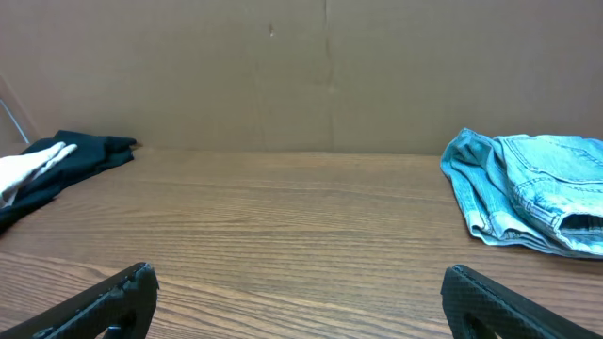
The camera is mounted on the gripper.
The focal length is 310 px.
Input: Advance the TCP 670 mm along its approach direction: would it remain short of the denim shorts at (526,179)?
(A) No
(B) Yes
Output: A
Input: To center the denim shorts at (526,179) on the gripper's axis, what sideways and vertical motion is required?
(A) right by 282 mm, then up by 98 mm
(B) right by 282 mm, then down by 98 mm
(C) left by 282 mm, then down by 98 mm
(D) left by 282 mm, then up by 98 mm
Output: B
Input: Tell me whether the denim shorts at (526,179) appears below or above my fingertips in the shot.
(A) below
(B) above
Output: B
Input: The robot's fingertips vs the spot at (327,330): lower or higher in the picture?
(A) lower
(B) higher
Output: B
